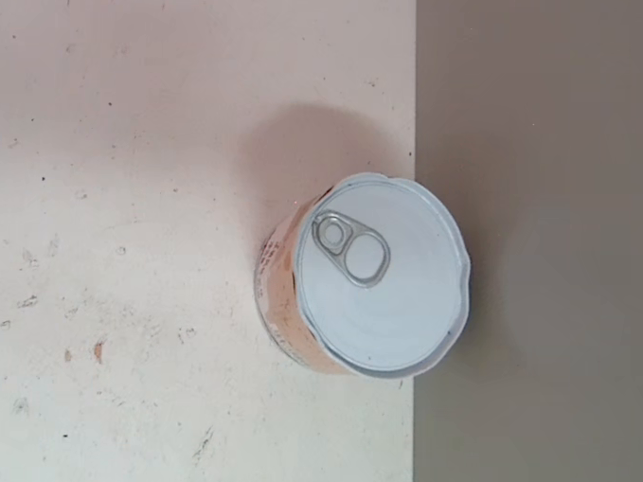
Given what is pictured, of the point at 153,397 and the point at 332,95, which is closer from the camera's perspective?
the point at 153,397

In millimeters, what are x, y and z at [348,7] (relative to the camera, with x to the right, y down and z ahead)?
(14, -118, 333)

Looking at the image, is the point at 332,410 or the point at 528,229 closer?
the point at 528,229

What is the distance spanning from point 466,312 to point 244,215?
0.353 ft

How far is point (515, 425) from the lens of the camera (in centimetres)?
24.9

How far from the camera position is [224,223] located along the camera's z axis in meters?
0.29

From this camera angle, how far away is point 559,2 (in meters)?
0.24

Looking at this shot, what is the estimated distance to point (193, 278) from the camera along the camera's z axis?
11.31 inches

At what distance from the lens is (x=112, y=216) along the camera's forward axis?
0.914 feet

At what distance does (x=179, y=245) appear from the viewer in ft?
0.94

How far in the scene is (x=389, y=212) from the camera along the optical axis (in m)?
0.26

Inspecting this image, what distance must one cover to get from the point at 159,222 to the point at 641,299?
7.49 inches

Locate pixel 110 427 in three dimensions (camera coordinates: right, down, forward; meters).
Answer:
(-0.089, 0.072, 0.268)

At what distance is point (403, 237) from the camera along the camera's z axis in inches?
10.11

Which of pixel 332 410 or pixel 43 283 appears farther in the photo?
pixel 332 410

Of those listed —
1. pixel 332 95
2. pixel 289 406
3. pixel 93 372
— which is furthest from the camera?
pixel 332 95

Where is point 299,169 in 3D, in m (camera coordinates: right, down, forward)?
(-0.012, -0.034, 0.312)

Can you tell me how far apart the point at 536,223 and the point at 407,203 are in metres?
0.05

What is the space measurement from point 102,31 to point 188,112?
0.177ft

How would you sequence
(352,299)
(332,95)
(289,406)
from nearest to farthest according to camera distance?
(352,299) < (289,406) < (332,95)

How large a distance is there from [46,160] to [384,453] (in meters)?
0.20

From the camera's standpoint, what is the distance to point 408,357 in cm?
25.1

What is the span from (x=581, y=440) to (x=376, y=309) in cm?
7.8
